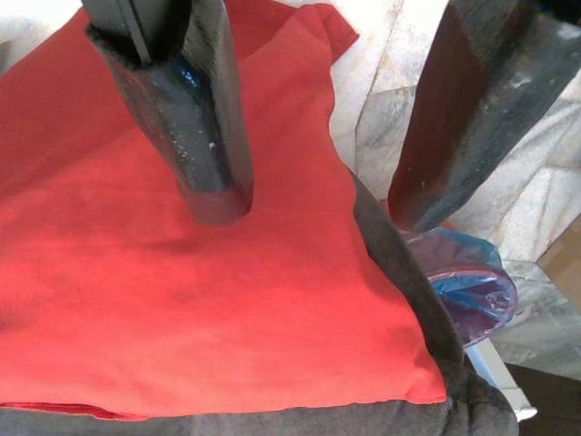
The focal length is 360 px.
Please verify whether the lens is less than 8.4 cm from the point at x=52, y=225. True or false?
false
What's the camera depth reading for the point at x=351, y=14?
Looks like 55.1 cm.
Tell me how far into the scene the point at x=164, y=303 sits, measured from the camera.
Close to 18.0 cm.
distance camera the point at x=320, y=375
It's 20.1 cm away.
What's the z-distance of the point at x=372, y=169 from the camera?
That's 74.4 cm.
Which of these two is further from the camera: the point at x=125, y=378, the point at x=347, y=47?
The point at x=347, y=47 is the more distant one.
